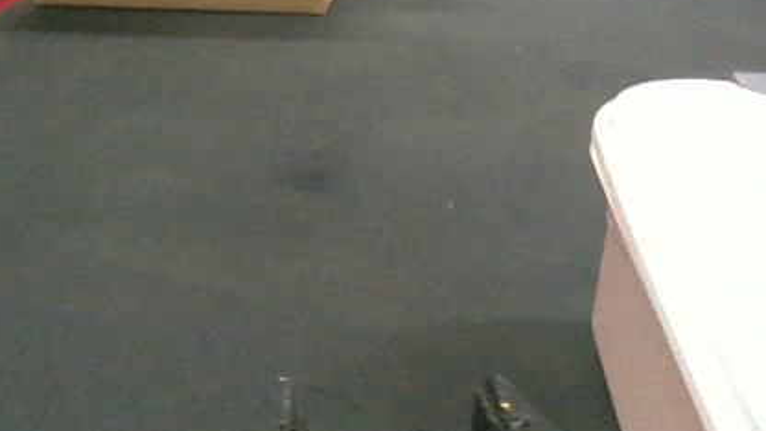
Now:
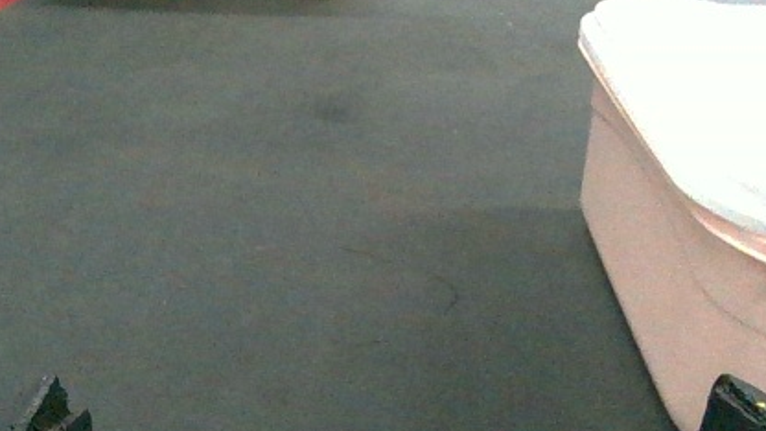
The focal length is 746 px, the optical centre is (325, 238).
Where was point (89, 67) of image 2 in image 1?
[47, 116]
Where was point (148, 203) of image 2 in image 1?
[88, 316]
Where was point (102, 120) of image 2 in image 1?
[51, 192]
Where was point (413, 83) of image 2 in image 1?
[405, 133]
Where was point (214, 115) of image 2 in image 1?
[177, 183]
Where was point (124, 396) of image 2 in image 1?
out of view
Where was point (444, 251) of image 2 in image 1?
[428, 389]
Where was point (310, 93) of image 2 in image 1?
[288, 148]
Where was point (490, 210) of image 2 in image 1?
[485, 324]
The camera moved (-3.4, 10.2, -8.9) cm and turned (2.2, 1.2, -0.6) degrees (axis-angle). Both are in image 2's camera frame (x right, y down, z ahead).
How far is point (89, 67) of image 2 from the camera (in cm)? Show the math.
Same point in image 1: (47, 116)
Lens distortion: small
Corrected for the turn = (47, 116) rotated by (-2.2, -1.2, 0.6) degrees = (32, 141)
Shift in y = 141 − 67 = 74 px
Pixels from centre = 141 − 238 = -97 px
Depth = (focal length × move down − pixels from centre × move ahead) / shift = (746 × 10.2 − (-97) × (-8.9)) / 74 = (7609.2 − 863.3) / 74 = 6745.9 / 74 = 91.2 cm
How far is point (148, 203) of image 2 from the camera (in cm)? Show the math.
Same point in image 1: (88, 316)
Lens distortion: small
Corrected for the turn = (88, 316) rotated by (-2.2, -1.2, 0.6) degrees = (69, 343)
Shift in y = 343 − 203 = 140 px
Pixels from centre = 343 − 238 = 105 px
Depth = (focal length × move down − pixels from centre × move ahead) / shift = (746 × 10.2 − 105 × (-8.9)) / 140 = (7609.2 − (-934.5)) / 140 = 8543.7 / 140 = 61.0 cm
